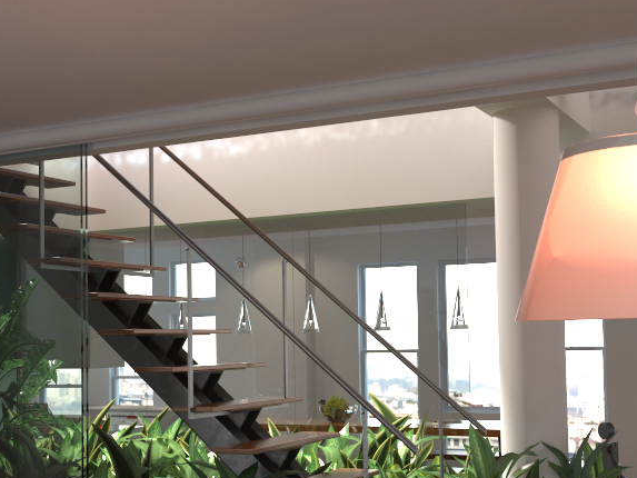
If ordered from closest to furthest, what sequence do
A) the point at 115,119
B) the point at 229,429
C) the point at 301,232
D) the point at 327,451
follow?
1. the point at 115,119
2. the point at 229,429
3. the point at 327,451
4. the point at 301,232

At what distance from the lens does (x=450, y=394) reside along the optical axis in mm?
5877

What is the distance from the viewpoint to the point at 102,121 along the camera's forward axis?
3.98 m

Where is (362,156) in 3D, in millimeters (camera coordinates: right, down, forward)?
(276, -511, 6129)

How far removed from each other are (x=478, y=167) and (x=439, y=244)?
0.54 metres

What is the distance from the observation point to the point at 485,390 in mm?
10588

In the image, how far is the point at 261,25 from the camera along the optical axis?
2.84m

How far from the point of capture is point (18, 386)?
165 inches

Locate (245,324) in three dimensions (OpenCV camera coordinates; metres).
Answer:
(-0.49, 0.57, 6.60)

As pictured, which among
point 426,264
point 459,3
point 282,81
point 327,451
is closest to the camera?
point 459,3

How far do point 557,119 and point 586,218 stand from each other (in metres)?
3.79

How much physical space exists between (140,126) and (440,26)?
57.6 inches

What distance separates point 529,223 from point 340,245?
70.6 inches

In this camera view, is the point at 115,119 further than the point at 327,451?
No

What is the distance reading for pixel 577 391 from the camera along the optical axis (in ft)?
33.2

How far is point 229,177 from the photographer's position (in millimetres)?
6582

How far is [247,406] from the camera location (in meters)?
4.27

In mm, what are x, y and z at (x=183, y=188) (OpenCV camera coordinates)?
(-912, -341, 6750)

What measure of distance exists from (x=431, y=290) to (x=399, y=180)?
698 mm

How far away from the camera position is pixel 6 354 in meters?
4.25

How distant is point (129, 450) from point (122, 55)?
8.29ft

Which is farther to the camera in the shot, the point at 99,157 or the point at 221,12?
the point at 99,157

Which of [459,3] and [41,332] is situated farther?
[41,332]
